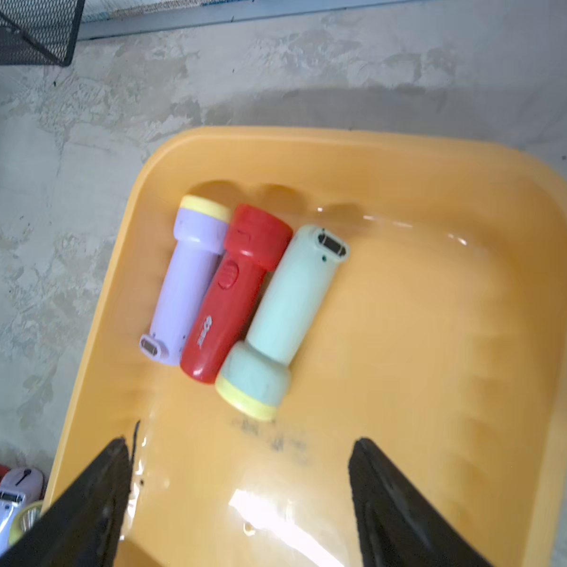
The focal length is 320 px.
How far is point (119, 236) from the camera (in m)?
0.228
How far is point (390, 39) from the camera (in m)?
0.244
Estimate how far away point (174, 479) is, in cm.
26.2
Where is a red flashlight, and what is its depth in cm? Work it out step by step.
Pixel: (257, 239)
Opposite edges: (188, 374), (268, 213)
Span in the image = √((268 - 188)² + (374 - 213)²) = 180 px
Real span ≈ 12.0 cm
Depth = focal length · real span / span in the image = 320 · 12.0 / 180 = 21.3 cm
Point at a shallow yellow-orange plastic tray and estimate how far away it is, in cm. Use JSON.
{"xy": [440, 363], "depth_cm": 20.2}
